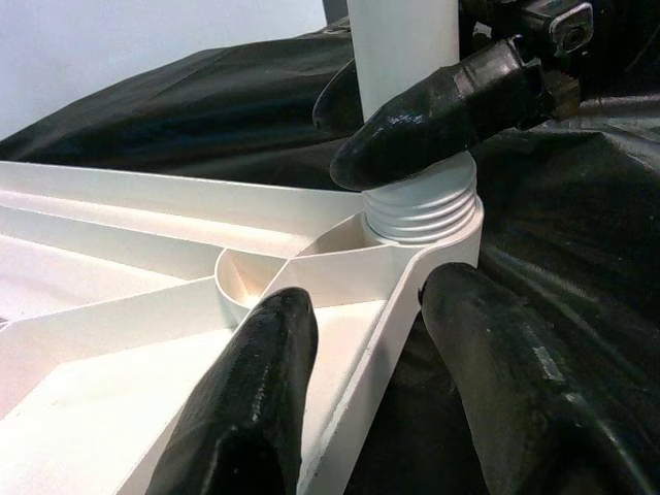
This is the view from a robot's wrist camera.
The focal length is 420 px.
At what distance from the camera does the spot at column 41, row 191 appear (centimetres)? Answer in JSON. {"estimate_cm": 31.8}
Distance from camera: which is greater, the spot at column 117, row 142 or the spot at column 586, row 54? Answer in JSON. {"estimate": "spot at column 117, row 142"}
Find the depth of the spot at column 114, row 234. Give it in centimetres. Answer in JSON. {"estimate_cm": 22.9}
